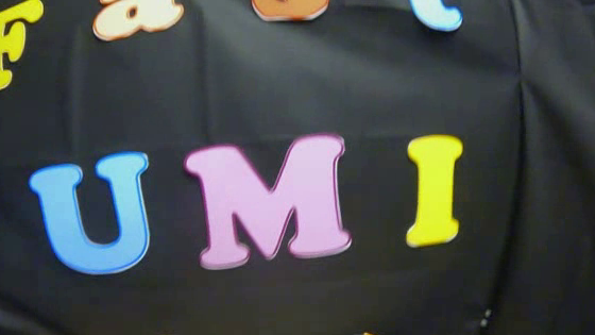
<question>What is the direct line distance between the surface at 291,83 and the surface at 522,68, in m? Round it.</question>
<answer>0.66 metres</answer>
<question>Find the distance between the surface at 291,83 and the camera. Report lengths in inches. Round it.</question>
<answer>30 inches</answer>
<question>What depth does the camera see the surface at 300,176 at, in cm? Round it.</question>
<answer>76 centimetres</answer>
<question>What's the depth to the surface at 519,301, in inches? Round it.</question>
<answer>31 inches</answer>
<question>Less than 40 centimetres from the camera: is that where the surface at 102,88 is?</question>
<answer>nope</answer>
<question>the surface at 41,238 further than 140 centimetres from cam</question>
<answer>nope</answer>
